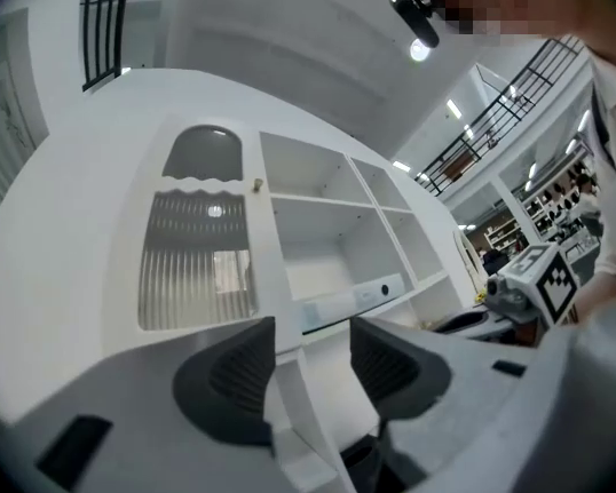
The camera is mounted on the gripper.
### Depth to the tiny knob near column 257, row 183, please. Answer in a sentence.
That's 36.1cm.

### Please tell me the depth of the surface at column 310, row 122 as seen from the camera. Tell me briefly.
About 141.9cm.

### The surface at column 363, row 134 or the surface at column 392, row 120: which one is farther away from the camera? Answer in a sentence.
The farther one is the surface at column 363, row 134.

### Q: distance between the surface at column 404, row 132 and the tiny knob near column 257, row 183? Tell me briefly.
Somewhere around 560.8cm.

